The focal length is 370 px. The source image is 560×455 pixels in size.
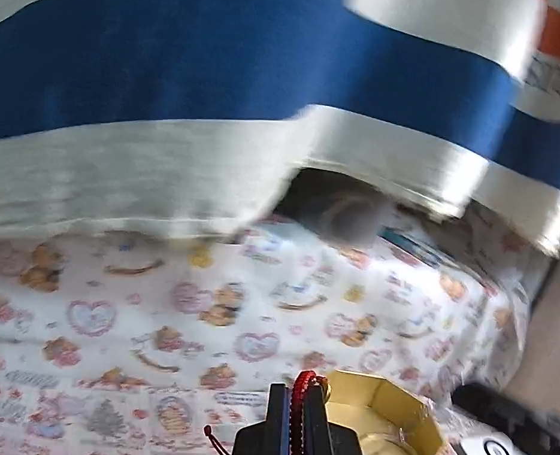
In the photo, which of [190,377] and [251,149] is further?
[190,377]

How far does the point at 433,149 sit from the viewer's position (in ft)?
0.696

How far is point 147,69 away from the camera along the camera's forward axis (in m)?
0.116

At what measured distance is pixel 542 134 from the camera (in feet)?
0.932

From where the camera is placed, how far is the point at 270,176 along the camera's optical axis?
15.8 centimetres

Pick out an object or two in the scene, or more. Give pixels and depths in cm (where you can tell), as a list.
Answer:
- box [383, 421]: 29.9 cm
- braided bracelet [297, 421]

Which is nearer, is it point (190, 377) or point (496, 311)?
point (190, 377)

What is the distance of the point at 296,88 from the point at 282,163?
40 mm

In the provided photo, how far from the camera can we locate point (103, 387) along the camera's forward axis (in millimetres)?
241

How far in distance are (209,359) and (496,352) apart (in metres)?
0.379

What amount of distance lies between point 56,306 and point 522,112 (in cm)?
44.2

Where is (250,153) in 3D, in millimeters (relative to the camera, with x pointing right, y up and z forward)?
(-11, 29, 141)

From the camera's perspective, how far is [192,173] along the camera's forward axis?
0.443 ft

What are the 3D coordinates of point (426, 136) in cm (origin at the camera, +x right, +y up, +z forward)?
(8.9, 6.0, 21.4)

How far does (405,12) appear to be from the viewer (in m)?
0.203

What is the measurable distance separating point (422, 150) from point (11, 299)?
28.7 centimetres

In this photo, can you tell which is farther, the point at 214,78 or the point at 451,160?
the point at 451,160

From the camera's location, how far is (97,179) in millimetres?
128
